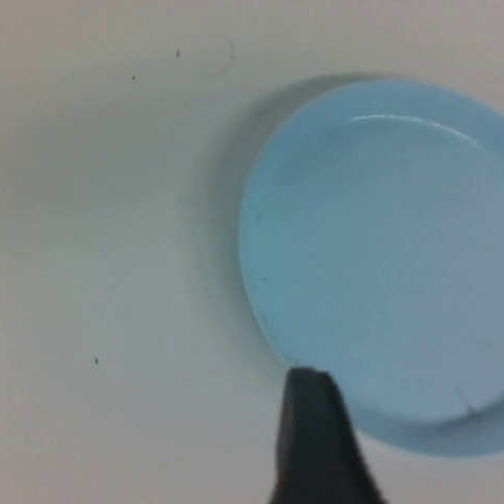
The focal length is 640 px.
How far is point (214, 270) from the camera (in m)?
0.30
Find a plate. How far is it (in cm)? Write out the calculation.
Position in the image: (392, 243)
Endpoints: (382, 80), (382, 439)
Span in pixels = 439 - 80 = 359 px
Physical span ~ 18.2 cm
Depth = focal length * physical span / span in pixels = 640 * 18.2 / 359 = 32.4 cm
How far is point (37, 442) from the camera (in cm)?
25.6
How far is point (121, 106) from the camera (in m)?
0.32
